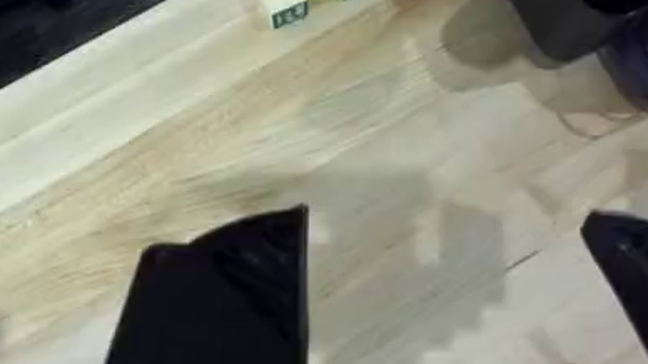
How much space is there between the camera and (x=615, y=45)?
451 mm

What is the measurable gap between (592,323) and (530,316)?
0.04 m

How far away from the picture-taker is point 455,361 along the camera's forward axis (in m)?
0.44

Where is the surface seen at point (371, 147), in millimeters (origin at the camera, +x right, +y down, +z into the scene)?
(37, -26, 468)

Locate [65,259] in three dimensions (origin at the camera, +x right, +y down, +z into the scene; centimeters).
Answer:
(-19.1, 5.7, 44.7)

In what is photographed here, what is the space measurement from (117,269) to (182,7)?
21.1 centimetres

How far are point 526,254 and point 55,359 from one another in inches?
13.88

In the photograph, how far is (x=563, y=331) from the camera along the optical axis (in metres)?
0.45

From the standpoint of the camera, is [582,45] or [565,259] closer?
[582,45]

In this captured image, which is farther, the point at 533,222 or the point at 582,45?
the point at 533,222

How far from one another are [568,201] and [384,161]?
0.14 m

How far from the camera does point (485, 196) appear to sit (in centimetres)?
46.4

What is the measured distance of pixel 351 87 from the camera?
476 millimetres

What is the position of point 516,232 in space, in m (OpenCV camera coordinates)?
(0.145, 0.038, 0.460)

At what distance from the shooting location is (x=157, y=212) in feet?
1.49

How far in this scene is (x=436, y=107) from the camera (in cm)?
47.5

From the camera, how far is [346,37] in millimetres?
482

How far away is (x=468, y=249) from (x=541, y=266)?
0.06m

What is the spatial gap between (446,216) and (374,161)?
6.8 centimetres

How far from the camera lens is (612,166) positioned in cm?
47.1
